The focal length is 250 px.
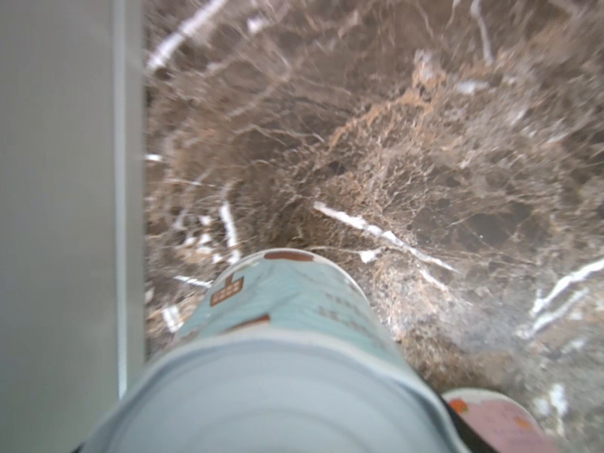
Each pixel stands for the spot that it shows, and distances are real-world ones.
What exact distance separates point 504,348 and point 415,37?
6.64 inches

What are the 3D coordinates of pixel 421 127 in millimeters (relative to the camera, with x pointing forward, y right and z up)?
(144, 65, 51)

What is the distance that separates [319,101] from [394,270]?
0.10m

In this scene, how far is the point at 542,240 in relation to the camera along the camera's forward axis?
0.15m

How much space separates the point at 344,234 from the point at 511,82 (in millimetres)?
115

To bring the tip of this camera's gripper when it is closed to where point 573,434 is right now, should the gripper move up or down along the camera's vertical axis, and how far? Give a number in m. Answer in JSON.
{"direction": "down", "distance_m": 0.059}

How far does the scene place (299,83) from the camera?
0.14 m

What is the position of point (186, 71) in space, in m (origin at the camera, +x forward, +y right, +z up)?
(0.146, -0.070, 0.087)

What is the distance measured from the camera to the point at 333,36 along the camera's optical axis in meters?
0.14

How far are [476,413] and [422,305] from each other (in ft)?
0.18

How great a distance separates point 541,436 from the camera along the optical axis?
13.1cm

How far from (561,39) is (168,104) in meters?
0.21

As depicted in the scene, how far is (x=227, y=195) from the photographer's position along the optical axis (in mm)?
151

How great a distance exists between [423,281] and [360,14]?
0.14 m

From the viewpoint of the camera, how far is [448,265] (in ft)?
0.49

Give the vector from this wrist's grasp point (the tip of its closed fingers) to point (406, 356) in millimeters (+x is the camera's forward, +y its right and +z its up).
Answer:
(59, 68, -21)

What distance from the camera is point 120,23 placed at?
0.424 feet

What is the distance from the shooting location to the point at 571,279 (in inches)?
5.81

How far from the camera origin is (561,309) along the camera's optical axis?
5.87 inches

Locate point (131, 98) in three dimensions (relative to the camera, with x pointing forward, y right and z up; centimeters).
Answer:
(13.9, -9.9, 6.9)

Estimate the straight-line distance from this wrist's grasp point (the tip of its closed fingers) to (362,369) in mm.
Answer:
44

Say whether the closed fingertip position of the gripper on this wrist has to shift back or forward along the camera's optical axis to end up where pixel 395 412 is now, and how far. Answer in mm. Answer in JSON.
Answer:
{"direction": "back", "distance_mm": 36}
